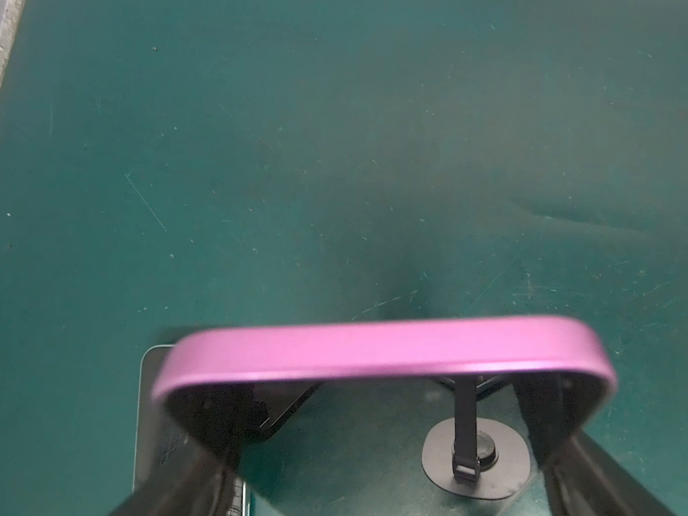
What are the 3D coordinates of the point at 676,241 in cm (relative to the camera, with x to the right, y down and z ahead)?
(21.1, -0.9, 18.5)

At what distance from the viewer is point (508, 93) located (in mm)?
216

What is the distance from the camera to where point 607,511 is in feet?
0.20

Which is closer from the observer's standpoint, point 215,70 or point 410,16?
point 410,16

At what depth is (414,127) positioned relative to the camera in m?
0.23

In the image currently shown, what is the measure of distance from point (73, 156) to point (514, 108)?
1.080 ft

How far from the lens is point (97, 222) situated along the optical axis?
0.880 ft

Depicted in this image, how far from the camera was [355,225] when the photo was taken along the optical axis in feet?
0.75

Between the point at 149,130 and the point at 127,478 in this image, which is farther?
the point at 149,130

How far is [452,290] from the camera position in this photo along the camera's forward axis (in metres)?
0.21

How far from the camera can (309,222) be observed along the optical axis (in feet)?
0.77

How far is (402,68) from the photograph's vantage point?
0.23 meters

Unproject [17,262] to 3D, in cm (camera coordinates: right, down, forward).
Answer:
(-23.5, 0.2, 27.8)

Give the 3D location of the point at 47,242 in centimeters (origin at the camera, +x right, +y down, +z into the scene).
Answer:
(-21.4, -1.1, 27.5)

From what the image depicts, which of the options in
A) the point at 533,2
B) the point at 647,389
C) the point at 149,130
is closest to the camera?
the point at 647,389

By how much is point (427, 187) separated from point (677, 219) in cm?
16.1

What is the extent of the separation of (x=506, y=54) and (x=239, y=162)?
0.677ft

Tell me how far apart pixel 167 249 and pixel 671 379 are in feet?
1.10

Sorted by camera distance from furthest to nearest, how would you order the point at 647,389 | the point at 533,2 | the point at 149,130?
the point at 149,130 → the point at 533,2 → the point at 647,389

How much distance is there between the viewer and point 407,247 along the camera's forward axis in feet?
0.72

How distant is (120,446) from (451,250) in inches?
9.72

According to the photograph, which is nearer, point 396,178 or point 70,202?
point 396,178

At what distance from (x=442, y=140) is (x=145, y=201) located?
218 mm
